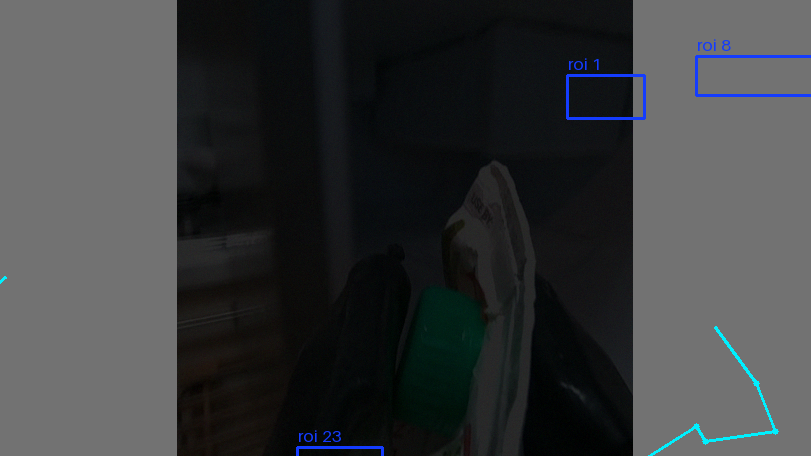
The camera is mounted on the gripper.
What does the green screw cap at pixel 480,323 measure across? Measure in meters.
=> 0.014
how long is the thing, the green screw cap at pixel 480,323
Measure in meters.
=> 0.027
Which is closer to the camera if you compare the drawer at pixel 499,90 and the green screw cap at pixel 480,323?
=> green screw cap
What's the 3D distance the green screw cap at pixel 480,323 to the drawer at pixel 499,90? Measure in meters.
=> 0.284
